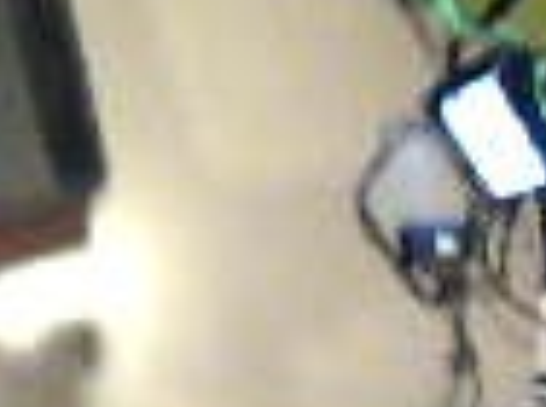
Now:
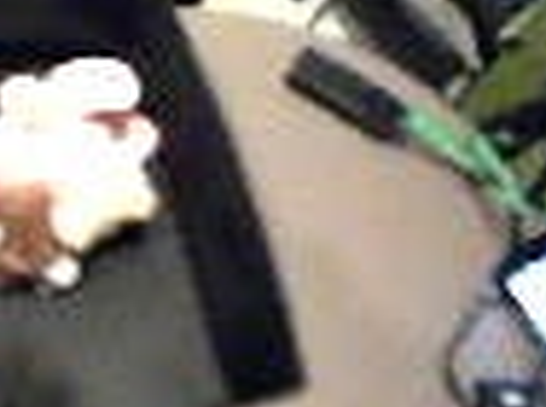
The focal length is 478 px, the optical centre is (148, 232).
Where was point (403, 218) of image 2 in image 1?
[315, 26]
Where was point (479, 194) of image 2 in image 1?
[410, 10]
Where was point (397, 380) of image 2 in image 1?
[305, 214]
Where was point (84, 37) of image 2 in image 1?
out of view
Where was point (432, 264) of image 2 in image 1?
[350, 81]
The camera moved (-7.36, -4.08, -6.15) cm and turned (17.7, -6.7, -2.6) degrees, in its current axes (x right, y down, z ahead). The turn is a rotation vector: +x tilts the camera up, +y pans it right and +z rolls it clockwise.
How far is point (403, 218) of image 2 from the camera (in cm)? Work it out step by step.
Match in image 1: (315, 26)
Lens distortion: too large to triangulate
Depth by eye ≈ 49.0 cm
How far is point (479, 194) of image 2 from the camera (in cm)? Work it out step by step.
Match in image 1: (410, 10)
Lens distortion: too large to triangulate
Depth by eye ≈ 53.6 cm
